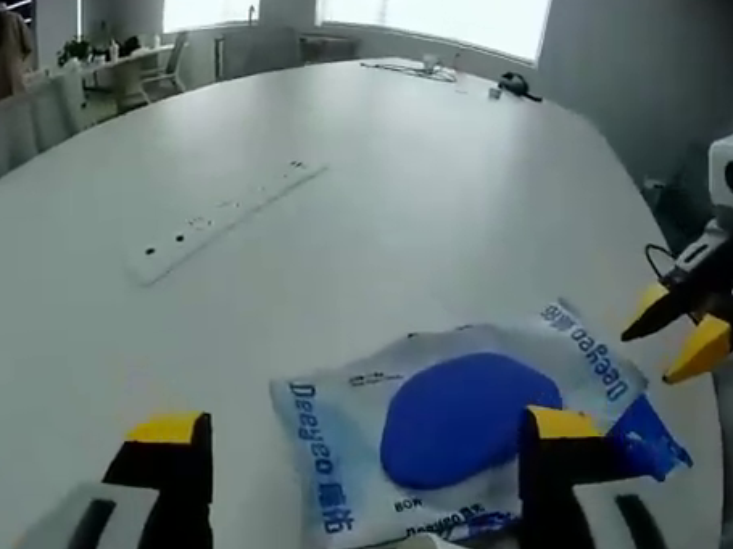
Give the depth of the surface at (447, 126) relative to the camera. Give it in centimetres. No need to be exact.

About 66 centimeters.

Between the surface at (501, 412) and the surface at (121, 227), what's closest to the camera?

The surface at (501, 412) is closer to the camera.

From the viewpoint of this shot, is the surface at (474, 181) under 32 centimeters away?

no

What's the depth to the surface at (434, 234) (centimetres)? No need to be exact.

The camera is 35 centimeters from the surface at (434, 234).

